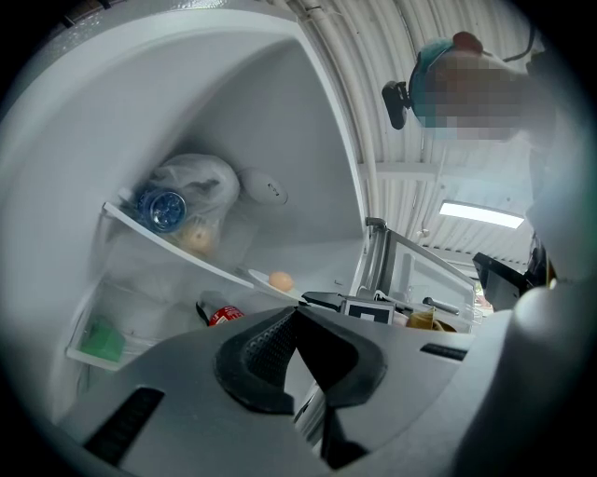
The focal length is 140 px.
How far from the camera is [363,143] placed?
1.107 m

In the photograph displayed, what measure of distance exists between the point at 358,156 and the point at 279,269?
1.551 meters

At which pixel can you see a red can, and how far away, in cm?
(218, 315), 31.1 cm

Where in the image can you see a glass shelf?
(177, 246)

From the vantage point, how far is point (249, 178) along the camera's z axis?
11.44 inches

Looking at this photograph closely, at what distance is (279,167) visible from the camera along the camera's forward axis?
0.795 feet

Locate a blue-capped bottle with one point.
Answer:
[161,209]

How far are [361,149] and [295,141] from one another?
151.6 centimetres

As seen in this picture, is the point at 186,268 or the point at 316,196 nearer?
the point at 316,196

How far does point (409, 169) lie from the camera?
1.225m

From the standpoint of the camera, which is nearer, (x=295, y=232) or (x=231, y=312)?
(x=231, y=312)

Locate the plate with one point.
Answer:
(258,278)

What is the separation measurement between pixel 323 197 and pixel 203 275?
1.450 ft

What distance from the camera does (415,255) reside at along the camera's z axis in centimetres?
29.7

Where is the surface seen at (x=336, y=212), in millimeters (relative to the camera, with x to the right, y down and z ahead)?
(85, -57, 302)

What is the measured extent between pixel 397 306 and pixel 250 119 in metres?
0.361

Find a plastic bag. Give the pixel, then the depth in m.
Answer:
(201,181), 0.212 m

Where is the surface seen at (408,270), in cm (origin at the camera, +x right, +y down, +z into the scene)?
(26.2, 7.7, 28.0)

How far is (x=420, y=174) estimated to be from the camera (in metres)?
1.157

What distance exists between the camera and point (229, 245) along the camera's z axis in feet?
1.556

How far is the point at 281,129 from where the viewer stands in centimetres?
17.3

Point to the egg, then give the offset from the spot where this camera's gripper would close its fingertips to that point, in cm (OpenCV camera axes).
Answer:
[280,279], offset (-4.4, 3.3, 17.3)

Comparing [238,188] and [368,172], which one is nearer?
[238,188]
